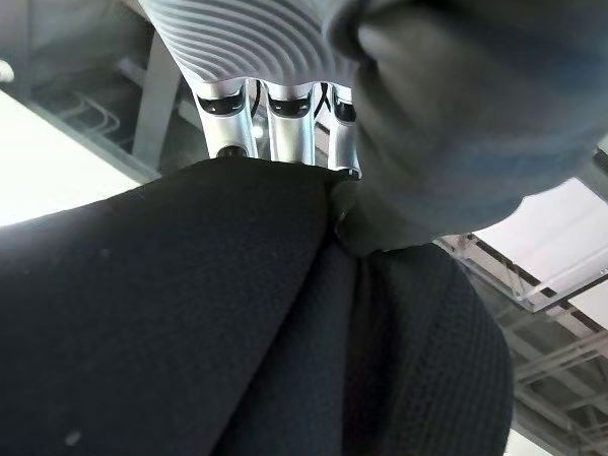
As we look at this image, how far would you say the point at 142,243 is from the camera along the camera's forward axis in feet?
0.213

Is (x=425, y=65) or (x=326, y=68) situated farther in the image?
(x=326, y=68)

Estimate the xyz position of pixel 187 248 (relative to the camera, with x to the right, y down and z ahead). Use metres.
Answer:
(-0.024, 0.004, 0.065)

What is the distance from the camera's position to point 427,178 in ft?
0.188

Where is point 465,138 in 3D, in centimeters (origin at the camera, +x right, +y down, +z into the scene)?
(2.6, -1.4, 5.2)

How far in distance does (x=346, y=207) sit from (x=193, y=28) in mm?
55

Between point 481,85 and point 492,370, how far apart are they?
0.174 ft

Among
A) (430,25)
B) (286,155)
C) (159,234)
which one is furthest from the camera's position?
(286,155)

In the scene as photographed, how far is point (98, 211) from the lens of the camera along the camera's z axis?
0.071 m

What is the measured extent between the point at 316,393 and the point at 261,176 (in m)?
0.053

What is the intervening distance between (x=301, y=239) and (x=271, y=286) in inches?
0.54

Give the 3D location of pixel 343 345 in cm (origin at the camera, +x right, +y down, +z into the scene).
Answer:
(0.8, 2.5, 6.4)

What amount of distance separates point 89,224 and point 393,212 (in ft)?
0.205

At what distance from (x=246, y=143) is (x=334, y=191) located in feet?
0.268

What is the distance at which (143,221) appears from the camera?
0.069m

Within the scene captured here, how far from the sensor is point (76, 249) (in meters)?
0.062

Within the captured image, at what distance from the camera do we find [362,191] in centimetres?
6.9

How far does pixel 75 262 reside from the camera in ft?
0.198

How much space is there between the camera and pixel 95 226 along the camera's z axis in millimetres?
67

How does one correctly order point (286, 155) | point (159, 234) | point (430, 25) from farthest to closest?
point (286, 155) → point (159, 234) → point (430, 25)

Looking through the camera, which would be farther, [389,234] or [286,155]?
[286,155]

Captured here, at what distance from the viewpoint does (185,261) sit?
64 mm

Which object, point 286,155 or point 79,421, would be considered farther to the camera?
point 286,155
